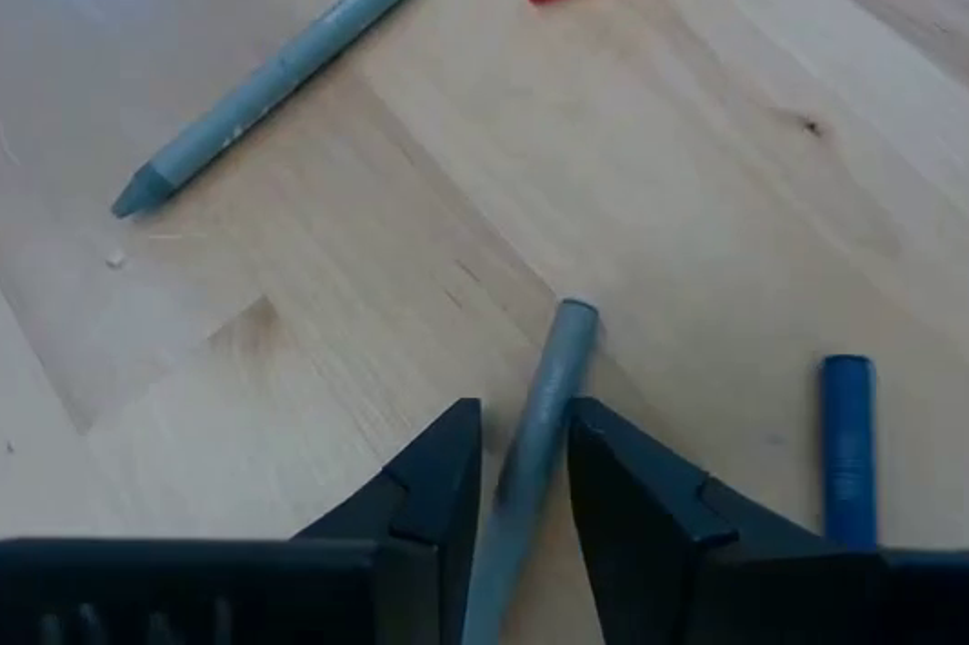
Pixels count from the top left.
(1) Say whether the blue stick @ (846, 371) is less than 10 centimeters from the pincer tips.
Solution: Yes.
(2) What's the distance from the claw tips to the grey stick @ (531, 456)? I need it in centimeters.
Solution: 0.9 centimeters.
